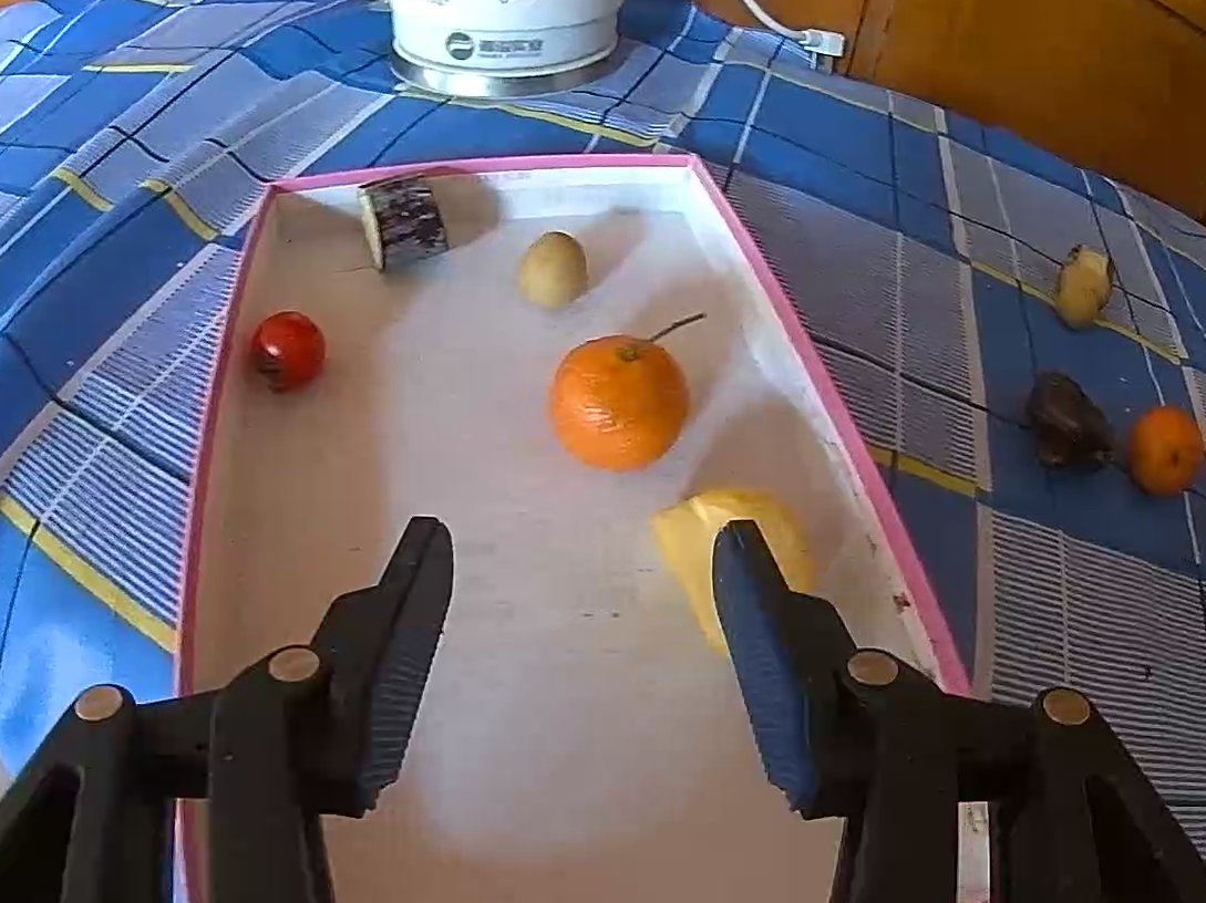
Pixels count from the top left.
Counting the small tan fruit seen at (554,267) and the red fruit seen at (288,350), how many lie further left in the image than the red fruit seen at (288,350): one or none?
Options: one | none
none
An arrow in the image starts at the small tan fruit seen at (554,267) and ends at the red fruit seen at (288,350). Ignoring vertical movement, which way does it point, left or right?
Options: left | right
left
